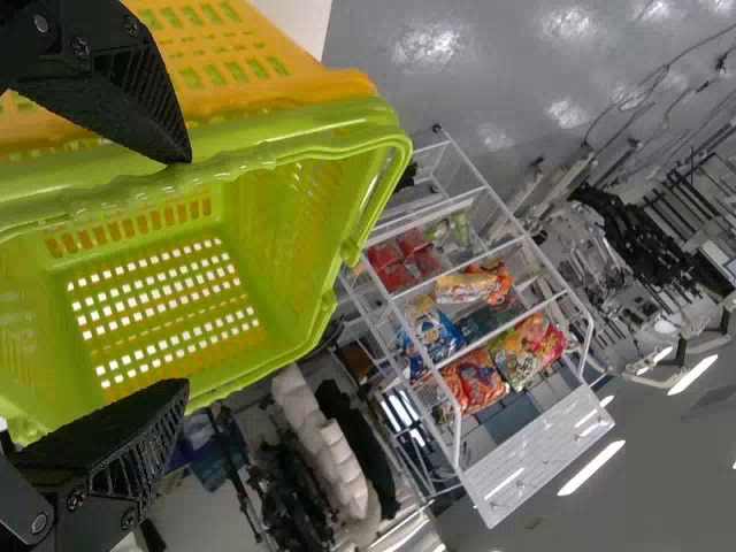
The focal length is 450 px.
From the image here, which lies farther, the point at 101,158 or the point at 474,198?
the point at 474,198

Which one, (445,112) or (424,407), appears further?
(445,112)

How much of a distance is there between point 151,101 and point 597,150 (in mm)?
4132

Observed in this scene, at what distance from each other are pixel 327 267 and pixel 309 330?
0.424 ft

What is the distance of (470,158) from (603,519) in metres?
4.167

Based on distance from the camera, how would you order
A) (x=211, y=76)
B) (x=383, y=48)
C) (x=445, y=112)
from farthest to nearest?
1. (x=445, y=112)
2. (x=383, y=48)
3. (x=211, y=76)

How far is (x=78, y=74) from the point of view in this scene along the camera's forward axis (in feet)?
0.400

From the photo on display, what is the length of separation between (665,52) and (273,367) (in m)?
3.293

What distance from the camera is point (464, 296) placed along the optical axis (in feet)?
5.746

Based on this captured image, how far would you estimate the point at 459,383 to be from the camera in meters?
1.686

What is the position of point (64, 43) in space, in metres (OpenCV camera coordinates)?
(-0.080, -0.060, 0.118)

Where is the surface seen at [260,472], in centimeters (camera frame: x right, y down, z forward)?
(-72.9, 137.3, 307.4)

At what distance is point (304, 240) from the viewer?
15.33 inches

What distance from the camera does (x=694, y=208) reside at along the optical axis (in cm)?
666.3

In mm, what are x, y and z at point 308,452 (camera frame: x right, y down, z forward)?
(-434, 1349, 3354)

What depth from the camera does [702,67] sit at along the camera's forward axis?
332.7 centimetres

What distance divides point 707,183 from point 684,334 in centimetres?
537.0

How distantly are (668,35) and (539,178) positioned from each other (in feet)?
3.508

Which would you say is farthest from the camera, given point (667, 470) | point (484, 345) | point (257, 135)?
point (667, 470)

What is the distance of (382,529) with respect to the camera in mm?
3378

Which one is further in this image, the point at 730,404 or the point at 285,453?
the point at 730,404

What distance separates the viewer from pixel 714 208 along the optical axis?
6.560 metres

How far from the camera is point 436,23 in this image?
5.043ft
